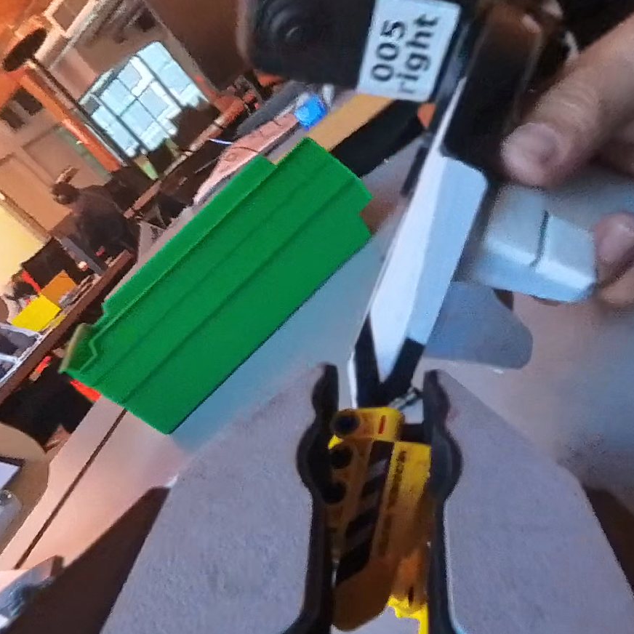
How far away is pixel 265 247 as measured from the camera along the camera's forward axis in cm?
53.0

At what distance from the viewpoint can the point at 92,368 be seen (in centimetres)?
51.0

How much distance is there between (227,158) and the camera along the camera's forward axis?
2.956 ft

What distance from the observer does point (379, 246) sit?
53.2 cm

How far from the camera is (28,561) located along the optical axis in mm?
551

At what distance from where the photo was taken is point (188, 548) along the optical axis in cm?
8.1

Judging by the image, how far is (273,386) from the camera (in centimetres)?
45.3

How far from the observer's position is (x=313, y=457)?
0.101 m
